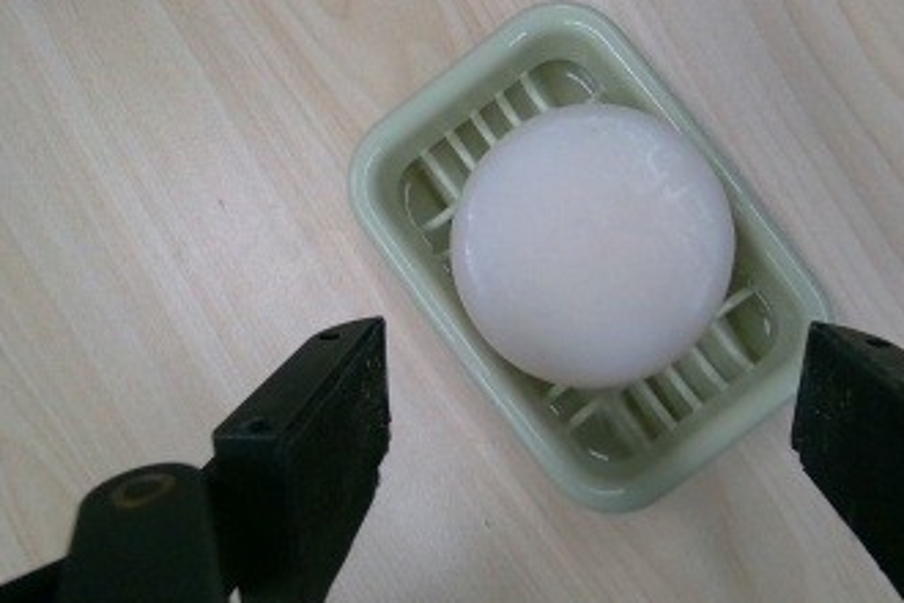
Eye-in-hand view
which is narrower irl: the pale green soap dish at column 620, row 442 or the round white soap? The round white soap
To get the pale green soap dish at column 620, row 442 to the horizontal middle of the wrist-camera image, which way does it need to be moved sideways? Left
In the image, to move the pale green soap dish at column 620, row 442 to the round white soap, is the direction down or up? Up
